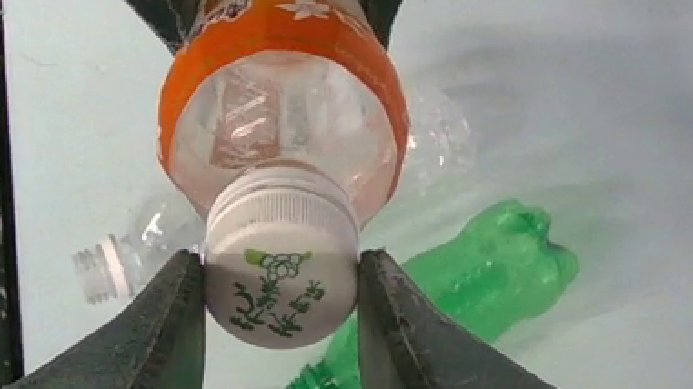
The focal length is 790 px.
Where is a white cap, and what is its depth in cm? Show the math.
Position in the image: (281, 242)
Opposite edges: (281, 166), (281, 348)
Size in pixels = 348 - 166 = 182 px
True size ≈ 3.3 cm
Distance = focal length * true size / size in pixels = 790 * 3.3 / 182 = 14.3 cm
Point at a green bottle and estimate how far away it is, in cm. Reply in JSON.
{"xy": [495, 277], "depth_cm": 39.0}
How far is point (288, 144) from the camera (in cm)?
17.1
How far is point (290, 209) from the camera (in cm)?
13.7
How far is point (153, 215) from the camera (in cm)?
38.5
